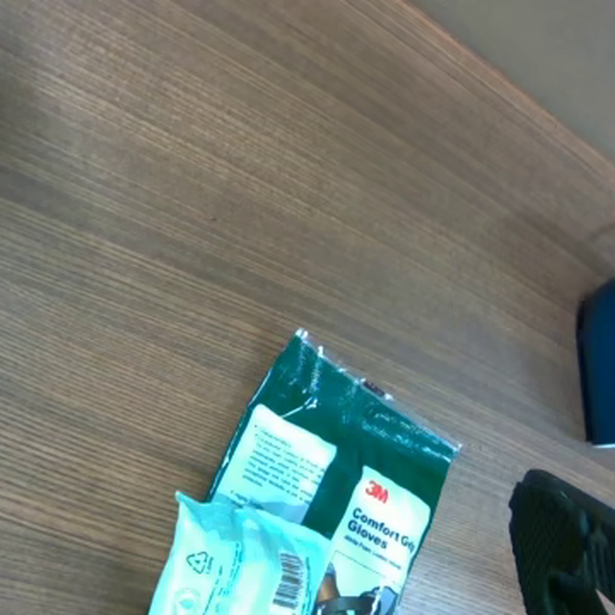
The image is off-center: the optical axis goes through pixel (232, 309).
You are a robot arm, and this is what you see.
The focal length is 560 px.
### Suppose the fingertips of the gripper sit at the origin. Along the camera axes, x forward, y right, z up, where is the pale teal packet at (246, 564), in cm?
(15.5, 0.9, -8.2)

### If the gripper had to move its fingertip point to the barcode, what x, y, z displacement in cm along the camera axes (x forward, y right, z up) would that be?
(16.1, 2.7, -9.6)

